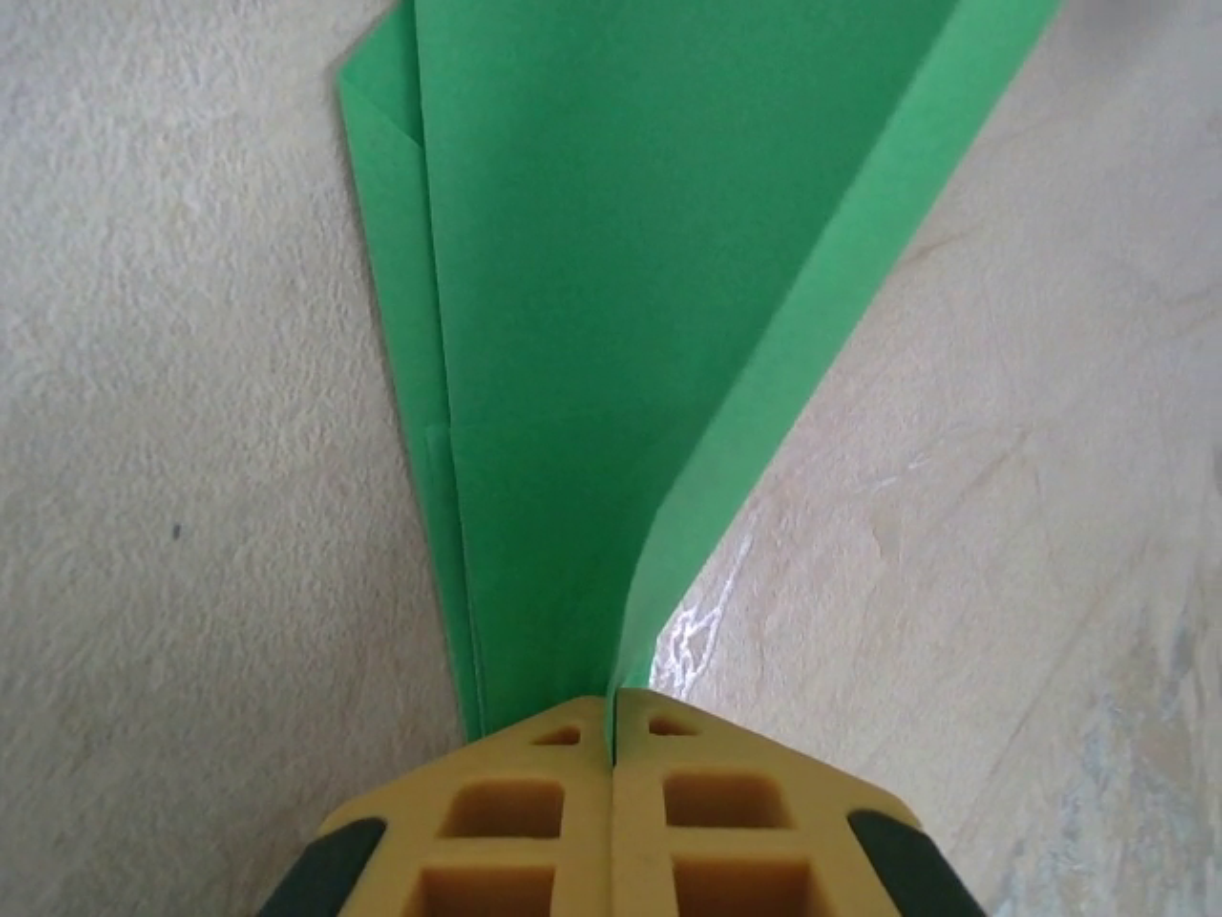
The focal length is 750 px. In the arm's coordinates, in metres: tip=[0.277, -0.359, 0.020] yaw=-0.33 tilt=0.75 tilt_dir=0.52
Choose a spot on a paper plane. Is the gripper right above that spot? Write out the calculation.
Paper plane: at (611, 287)
Spot straight below the gripper: (596, 719)
Error right in the picture ≈ -0.004 m
Error up in the picture ≈ 0.055 m
Picture right, in the arm's axes = (cos(yaw), sin(yaw)) = (cos(-0.33), sin(-0.33)) = (0.946, -0.324)
Picture up, in the arm's axes = (-sin(yaw), cos(yaw)) = (0.324, 0.946)
Move = error right * picture right + error up * picture up = -0.004 * (0.946, -0.324) + 0.055 * (0.324, 0.946) = (0.014, 0.053) m
New position = tip + move = (0.277, -0.359) + (0.014, 0.053) = (0.291, -0.306) m
Length of the move = sqrt(0.014^2 + 0.053^2) = 0.055 m
Lined up (within 0.02 m)? 0.055 >= 0.02, so no
